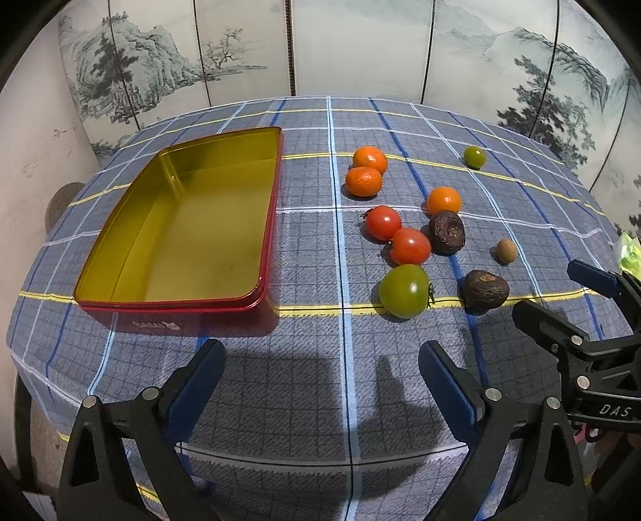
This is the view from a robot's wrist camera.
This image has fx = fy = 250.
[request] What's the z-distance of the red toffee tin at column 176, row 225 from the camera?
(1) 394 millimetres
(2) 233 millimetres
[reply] (2)
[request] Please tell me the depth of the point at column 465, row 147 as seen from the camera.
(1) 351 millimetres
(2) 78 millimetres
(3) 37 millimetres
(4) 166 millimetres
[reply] (1)
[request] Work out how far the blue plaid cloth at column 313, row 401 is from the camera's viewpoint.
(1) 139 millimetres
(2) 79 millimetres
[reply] (1)
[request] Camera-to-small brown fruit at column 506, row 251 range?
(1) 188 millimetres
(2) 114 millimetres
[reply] (1)
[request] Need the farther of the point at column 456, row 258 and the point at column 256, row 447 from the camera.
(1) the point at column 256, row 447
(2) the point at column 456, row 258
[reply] (2)
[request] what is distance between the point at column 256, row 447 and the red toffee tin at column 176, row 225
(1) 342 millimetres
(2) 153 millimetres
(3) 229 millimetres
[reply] (3)
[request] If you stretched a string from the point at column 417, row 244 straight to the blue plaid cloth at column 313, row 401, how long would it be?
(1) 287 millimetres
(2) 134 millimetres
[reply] (2)
